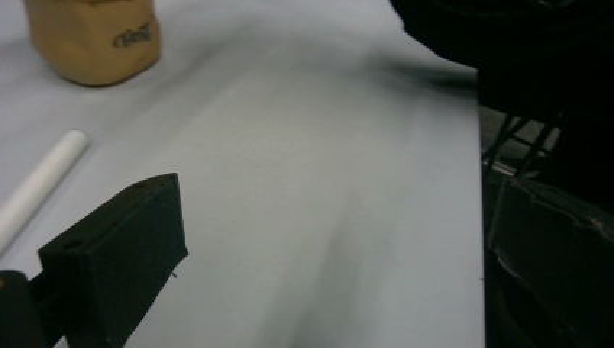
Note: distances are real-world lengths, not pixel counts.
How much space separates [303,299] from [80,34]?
0.698 ft

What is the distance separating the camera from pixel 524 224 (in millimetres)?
75

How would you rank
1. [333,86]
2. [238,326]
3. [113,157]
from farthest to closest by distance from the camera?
[333,86] > [113,157] > [238,326]

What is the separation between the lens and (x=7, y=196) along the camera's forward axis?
0.164 meters

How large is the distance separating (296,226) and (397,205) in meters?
0.074

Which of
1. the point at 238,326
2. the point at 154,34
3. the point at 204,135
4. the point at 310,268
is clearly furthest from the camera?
the point at 154,34

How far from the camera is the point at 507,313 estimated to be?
6.86 inches

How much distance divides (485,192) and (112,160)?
0.264 metres

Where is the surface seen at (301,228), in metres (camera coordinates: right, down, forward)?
(-0.003, 0.032, 0.187)

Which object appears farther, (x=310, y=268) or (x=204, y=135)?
(x=204, y=135)

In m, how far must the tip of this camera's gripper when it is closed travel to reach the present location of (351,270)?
0.079

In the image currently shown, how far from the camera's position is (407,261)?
18.6 cm

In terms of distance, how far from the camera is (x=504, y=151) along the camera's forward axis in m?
1.070

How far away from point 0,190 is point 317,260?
0.173 metres

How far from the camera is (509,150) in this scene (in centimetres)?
107.9

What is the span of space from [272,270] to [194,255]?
0.136ft

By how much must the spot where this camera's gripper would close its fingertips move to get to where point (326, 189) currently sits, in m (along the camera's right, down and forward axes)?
(0.003, 0.002, 0.096)

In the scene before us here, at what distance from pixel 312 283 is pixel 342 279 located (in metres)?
0.017

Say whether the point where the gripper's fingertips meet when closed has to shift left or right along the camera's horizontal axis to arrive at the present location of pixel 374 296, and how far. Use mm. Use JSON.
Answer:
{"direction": "right", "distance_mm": 27}

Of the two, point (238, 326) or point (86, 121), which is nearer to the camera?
point (238, 326)

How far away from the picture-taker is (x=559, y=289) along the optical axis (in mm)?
67

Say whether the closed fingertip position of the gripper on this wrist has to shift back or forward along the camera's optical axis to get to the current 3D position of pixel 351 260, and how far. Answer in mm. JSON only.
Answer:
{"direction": "forward", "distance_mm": 66}

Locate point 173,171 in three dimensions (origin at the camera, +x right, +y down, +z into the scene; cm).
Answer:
(-8.3, -0.2, 19.4)

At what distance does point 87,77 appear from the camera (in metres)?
0.218

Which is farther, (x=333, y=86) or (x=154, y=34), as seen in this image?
(x=333, y=86)

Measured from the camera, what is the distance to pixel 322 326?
0.503ft

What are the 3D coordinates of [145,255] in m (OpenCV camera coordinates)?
(-0.036, 0.018, 0.070)
